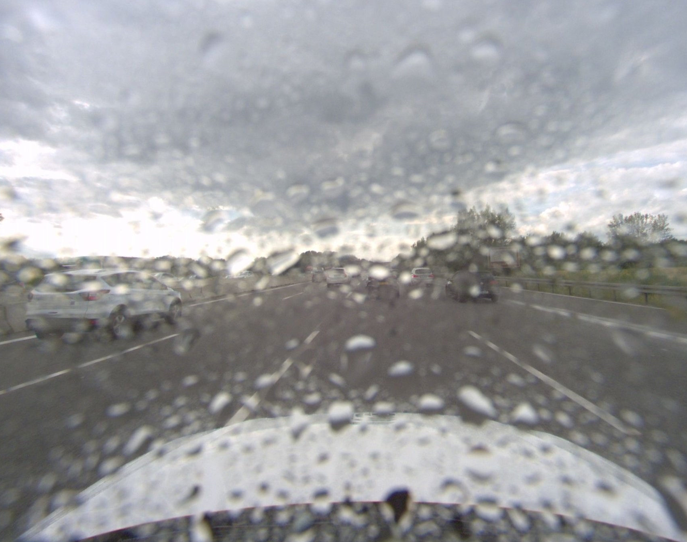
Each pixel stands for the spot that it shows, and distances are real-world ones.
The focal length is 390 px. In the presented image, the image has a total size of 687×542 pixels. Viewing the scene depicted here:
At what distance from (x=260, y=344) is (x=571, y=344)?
5999mm

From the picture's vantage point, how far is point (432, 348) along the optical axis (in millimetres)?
7122

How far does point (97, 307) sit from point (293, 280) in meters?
39.5

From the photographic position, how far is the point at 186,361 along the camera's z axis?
6.64 m

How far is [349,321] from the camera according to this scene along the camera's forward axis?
11089 mm

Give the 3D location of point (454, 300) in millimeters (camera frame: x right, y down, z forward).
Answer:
(4628, 1190, 16010)

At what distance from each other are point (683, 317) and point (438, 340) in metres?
7.76

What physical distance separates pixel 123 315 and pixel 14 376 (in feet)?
11.8

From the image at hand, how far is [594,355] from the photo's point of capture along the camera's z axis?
633 centimetres

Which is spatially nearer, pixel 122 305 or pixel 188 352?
pixel 188 352

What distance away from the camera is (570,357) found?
20.5 feet

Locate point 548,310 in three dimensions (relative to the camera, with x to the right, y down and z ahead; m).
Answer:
(6.95, 1.31, 12.88)

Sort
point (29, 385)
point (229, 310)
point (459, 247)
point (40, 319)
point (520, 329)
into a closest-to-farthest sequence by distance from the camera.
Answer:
point (29, 385) → point (40, 319) → point (520, 329) → point (229, 310) → point (459, 247)

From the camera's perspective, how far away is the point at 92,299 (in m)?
8.53

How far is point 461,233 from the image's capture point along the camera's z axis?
52.3 meters

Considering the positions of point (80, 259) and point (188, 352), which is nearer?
point (188, 352)

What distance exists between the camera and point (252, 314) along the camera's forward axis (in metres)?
14.0

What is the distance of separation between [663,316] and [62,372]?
13921 millimetres

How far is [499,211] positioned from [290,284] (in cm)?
2918

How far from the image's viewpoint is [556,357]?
6269 millimetres

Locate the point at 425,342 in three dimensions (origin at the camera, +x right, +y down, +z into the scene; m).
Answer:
(1.64, 1.41, 7.69)

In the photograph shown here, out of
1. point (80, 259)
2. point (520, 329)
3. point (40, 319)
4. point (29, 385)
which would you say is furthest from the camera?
point (80, 259)

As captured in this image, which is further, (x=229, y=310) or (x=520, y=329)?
(x=229, y=310)
